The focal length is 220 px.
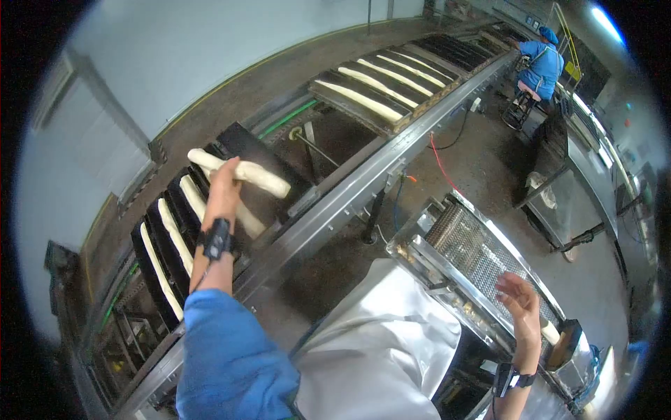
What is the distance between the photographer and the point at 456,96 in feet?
2.272

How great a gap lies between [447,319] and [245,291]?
0.653m

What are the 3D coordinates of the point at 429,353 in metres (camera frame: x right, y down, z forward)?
(0.246, 0.385, 0.493)

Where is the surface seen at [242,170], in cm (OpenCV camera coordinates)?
(-23.4, -11.1, 45.2)

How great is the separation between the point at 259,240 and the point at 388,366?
14.19 inches

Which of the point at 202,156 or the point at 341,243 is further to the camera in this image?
the point at 341,243

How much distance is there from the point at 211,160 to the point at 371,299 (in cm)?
55.7

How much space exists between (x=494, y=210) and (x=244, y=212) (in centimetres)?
174.0

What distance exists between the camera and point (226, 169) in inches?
14.72

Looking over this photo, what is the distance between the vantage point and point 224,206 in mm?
350

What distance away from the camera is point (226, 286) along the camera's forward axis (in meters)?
0.319

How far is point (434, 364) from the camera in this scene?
1.523ft

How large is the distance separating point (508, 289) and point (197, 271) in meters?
0.575

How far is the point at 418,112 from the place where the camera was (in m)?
0.600

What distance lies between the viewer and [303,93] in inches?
26.21

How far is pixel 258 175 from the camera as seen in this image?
463mm

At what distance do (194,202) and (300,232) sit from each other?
1.027 ft

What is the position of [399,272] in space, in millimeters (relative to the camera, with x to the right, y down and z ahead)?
(174, 169, 646)

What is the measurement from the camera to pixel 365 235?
1293 millimetres
